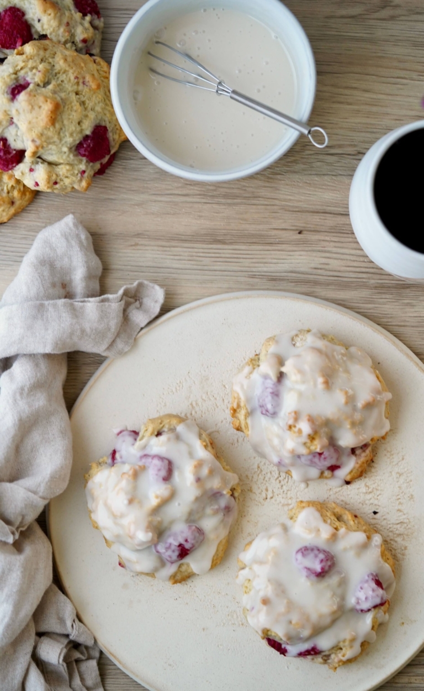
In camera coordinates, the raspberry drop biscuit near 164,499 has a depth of 472 mm.
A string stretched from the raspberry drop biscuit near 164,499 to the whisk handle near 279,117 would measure 201 mm.
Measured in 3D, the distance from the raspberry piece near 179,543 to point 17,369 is 127 mm.
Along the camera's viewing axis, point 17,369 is 496 mm out.
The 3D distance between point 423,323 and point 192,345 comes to 129 mm.
